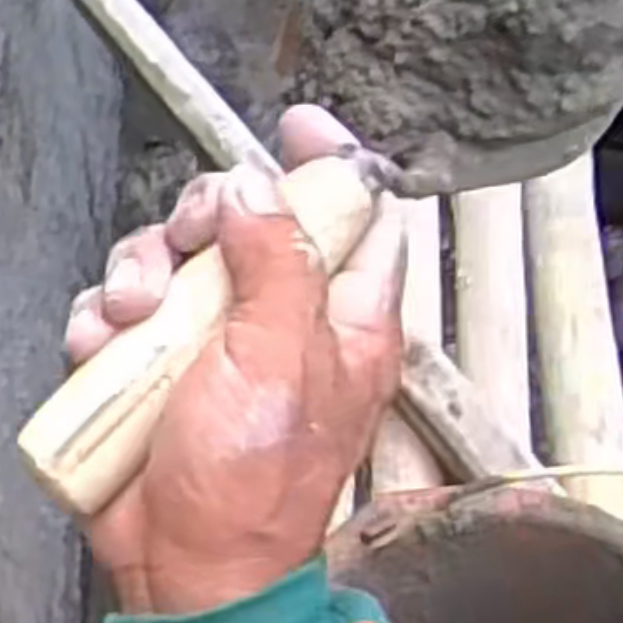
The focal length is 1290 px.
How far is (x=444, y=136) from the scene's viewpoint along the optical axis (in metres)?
0.415

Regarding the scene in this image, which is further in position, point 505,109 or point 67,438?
point 505,109

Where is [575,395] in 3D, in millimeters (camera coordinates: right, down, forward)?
(214, 67, 1079)

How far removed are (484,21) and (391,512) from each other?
44.1 cm

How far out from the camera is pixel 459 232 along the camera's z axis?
116.6 centimetres

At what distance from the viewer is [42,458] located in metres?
0.352

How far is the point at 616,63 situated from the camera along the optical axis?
15.27 inches

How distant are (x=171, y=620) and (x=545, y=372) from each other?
784mm

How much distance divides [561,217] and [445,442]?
0.278 m

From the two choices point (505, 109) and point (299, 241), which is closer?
point (299, 241)

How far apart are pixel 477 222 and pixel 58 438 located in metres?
0.843

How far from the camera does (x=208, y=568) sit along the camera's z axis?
340 mm

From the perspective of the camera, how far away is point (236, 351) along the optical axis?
33.9cm

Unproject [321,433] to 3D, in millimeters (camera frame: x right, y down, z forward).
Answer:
(3, 32, 344)

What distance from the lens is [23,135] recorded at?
243.9 centimetres

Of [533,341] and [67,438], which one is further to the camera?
[533,341]

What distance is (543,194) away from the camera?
1.168 meters

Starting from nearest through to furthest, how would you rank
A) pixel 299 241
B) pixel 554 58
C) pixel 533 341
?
pixel 299 241
pixel 554 58
pixel 533 341

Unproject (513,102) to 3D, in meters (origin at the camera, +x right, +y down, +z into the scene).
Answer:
(0.062, -0.064, 0.398)

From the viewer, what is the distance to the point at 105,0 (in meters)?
1.255

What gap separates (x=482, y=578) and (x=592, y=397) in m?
0.246

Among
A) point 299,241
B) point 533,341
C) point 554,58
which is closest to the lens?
point 299,241

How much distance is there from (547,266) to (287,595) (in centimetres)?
84.1
